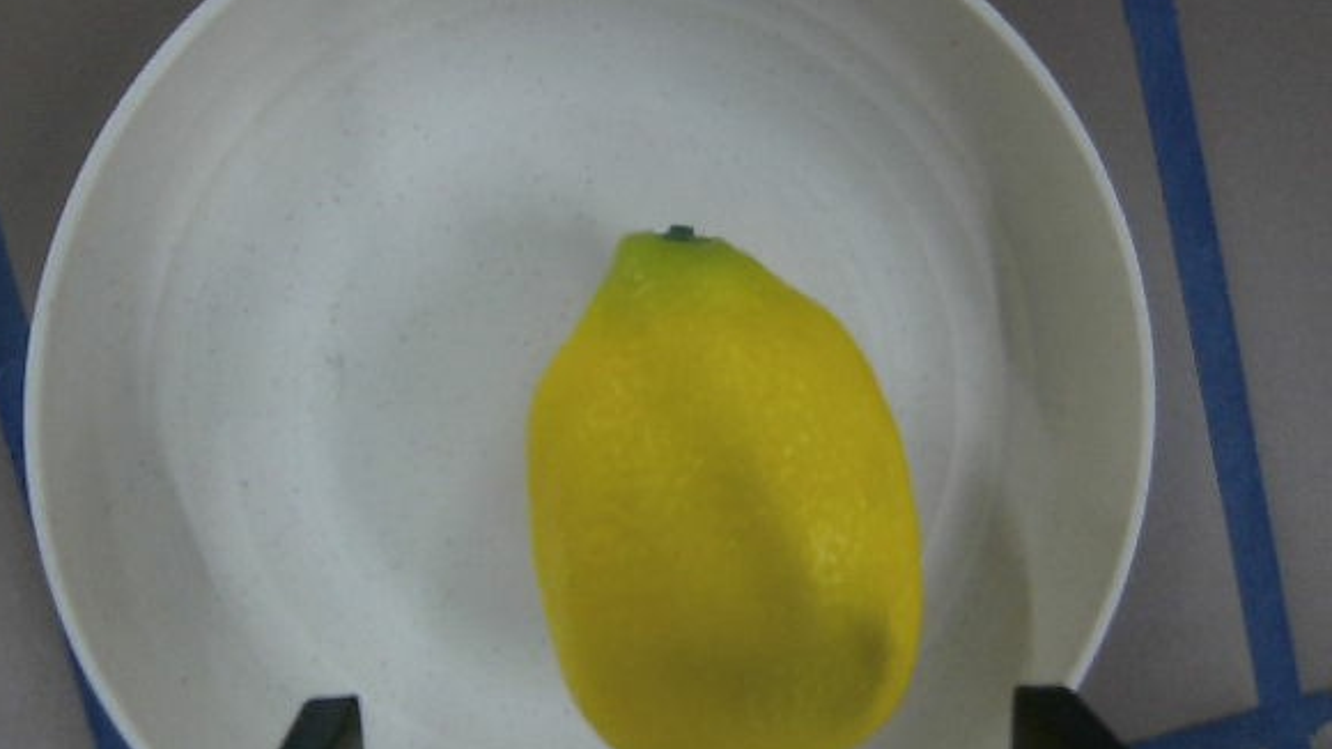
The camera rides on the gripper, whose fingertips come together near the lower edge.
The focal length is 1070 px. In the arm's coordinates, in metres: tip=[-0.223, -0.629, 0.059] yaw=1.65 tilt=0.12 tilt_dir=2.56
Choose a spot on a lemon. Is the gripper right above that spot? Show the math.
Lemon: pixel (726, 524)
Where the gripper would land: (680, 715)
Gap right in the picture: about 0.005 m
Gap up in the picture: about 0.031 m
Picture right, in the arm's axes = (cos(yaw), sin(yaw)) = (cos(1.65), sin(1.65)) = (-0.079, 0.997)
Picture up, in the arm's axes = (-sin(yaw), cos(yaw)) = (-0.997, -0.079)
Move = gap right * picture right + gap up * picture up = 0.005 * (-0.079, 0.997) + 0.031 * (-0.997, -0.079) = (-0.031, 0.003) m
Goal = tip + move = (-0.223, -0.629) + (-0.031, 0.003) = (-0.254, -0.626) m
Distance to move = sqrt((-0.031)^2 + 0.003^2) = 0.031 m
Lined up (within 0.02 m)? 0.031 >= 0.02, so no
